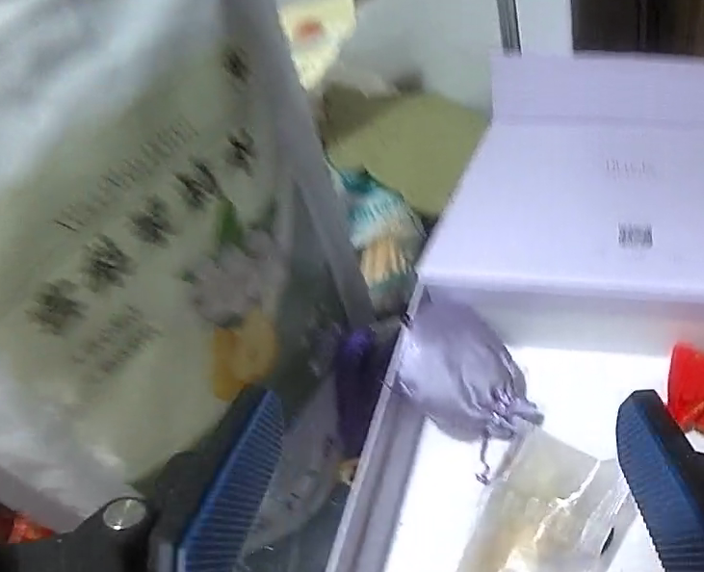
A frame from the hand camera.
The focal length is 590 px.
I'd like the distance from the camera to pixel 169,433. In centimetres, please. Round it. Answer in JSON. -> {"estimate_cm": 21}
Give the 3D distance separating pixel 322,226 and pixel 615,568. In centimetres, please. Round it. Answer in JSON. -> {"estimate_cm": 20}
I'd like the distance from the camera to pixel 615,568. In centimetres, please. Round it. Answer in JSON. -> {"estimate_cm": 23}
From this vantage point, how far off is pixel 322,226 in centimetres? Round it. Answer in JSON. -> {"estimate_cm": 25}
How far away from the viewer does pixel 635,203 sit in centimetres? Round it. Answer in JSON. -> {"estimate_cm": 31}
Quick check: how far is pixel 169,433 from pixel 561,502 in centimetres? Round it. Answer in JSON. -> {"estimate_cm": 16}
